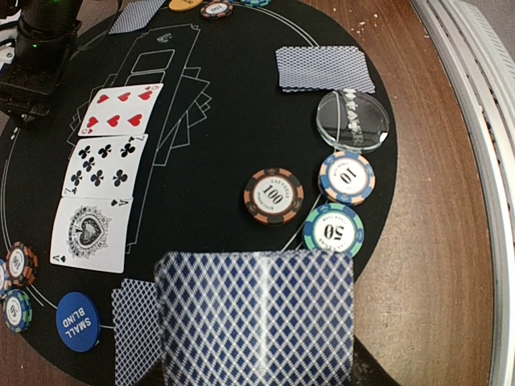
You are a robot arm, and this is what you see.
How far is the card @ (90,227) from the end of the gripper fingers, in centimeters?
~17.7 centimeters.
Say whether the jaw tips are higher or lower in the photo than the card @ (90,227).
Lower.
